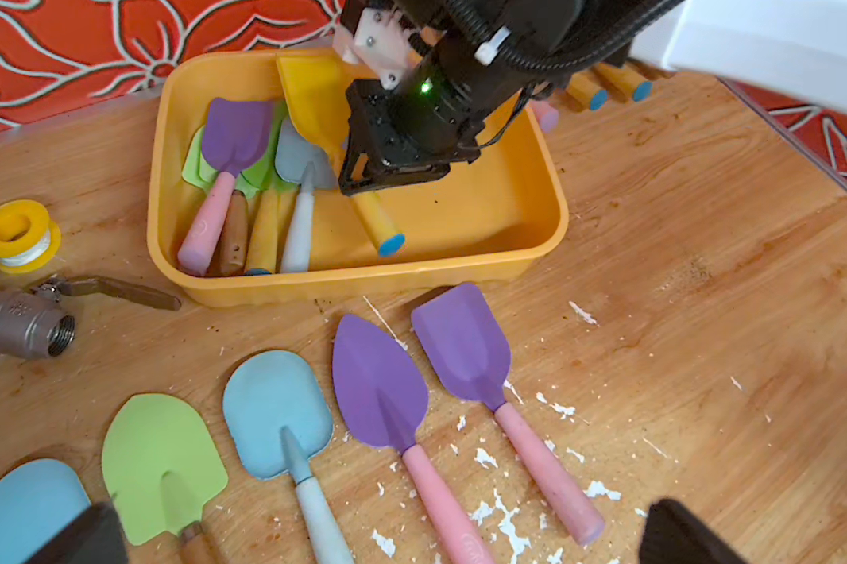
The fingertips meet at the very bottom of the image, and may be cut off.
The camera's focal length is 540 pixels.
**Question:** What is the fingertip distance to the purple shovel @ (378,381)?
**Answer:** around 35.1 centimetres

